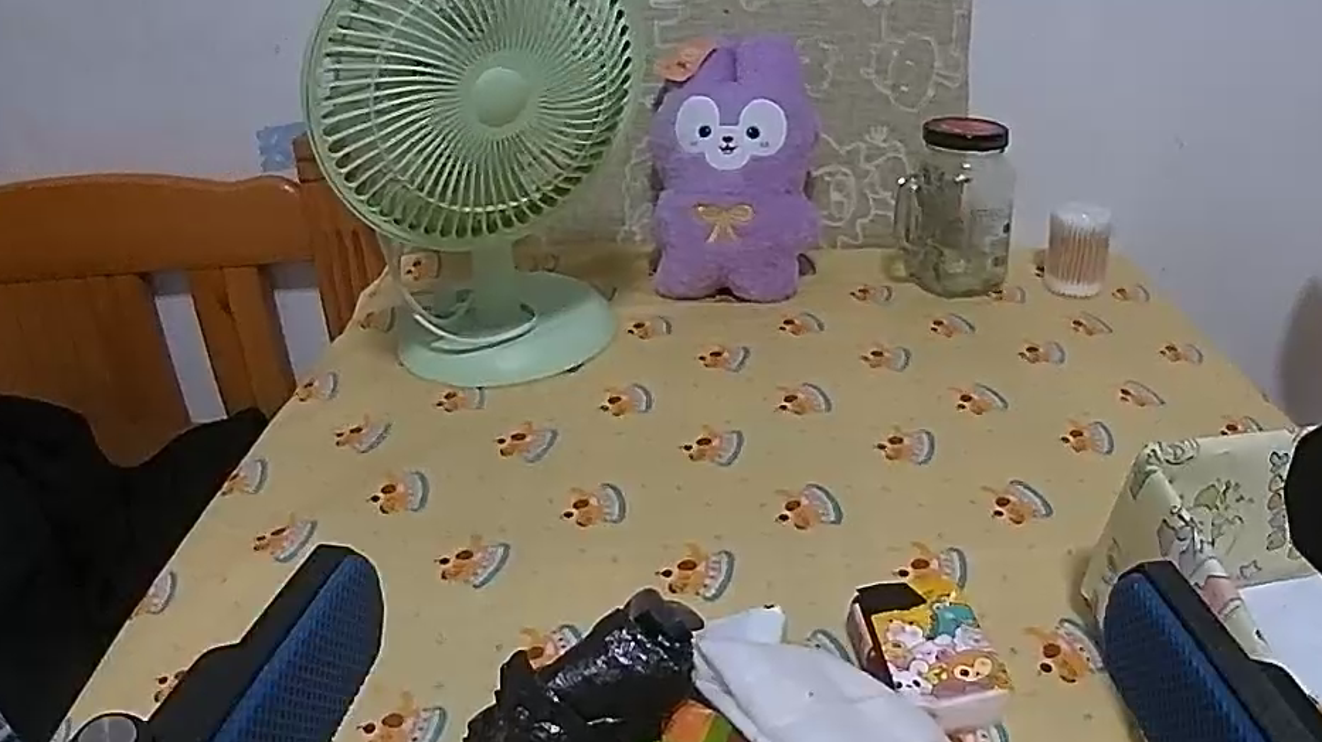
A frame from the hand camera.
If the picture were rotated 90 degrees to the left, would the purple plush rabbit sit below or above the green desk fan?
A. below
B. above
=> B.
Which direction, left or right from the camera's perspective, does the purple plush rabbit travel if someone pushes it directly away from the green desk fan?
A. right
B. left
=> A.
